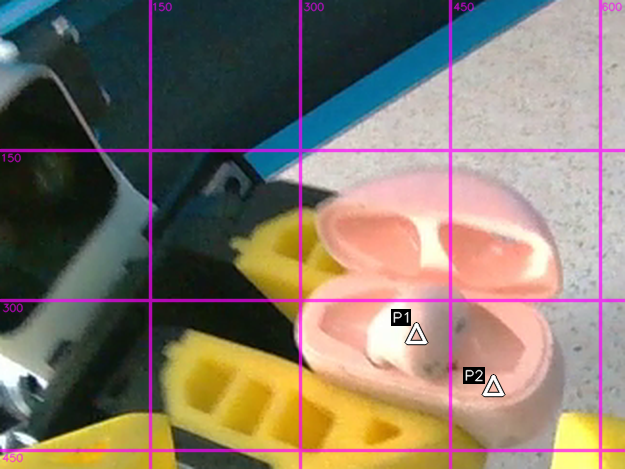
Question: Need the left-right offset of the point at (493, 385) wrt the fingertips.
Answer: It's 0.022 m right.

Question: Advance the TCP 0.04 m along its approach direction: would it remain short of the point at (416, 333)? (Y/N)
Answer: N.

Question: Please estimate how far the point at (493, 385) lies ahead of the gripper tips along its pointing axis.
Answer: The point at (493, 385): 0.026 m.

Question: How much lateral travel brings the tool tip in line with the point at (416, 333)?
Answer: About 0.009 m right, I think.

